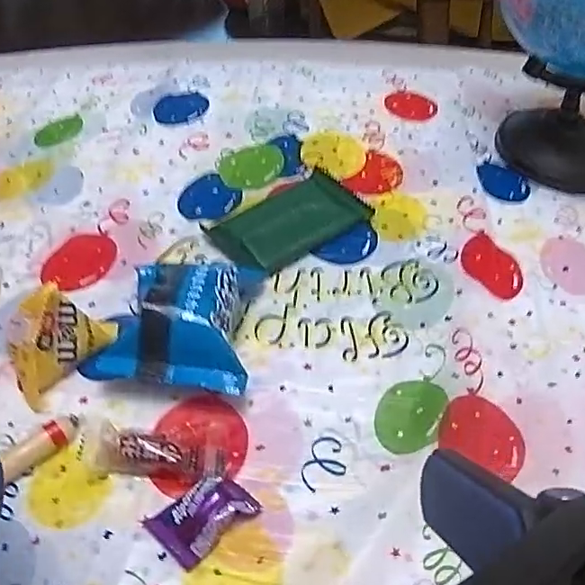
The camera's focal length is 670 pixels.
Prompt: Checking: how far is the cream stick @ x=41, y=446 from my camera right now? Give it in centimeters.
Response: Roughly 28.9 cm.

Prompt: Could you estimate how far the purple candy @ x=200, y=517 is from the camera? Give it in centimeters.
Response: 25.8 cm from the camera.

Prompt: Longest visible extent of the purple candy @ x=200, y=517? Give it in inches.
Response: About 1.6 in.

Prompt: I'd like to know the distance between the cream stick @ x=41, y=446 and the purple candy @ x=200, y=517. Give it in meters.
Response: It's about 0.081 m.

